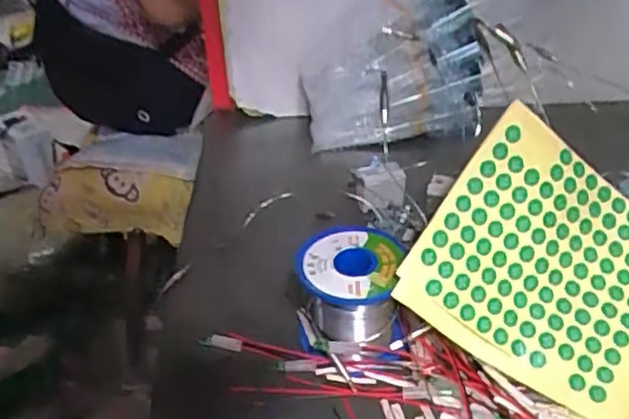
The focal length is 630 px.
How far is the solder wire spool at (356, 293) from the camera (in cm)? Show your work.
Edges: (349, 226), (349, 343)
True size ≈ 7.2 cm
Size in pixels = 343 - 226 = 117 px
Depth = focal length · true size / size in pixels = 630 · 7.2 / 117 = 38.8 cm
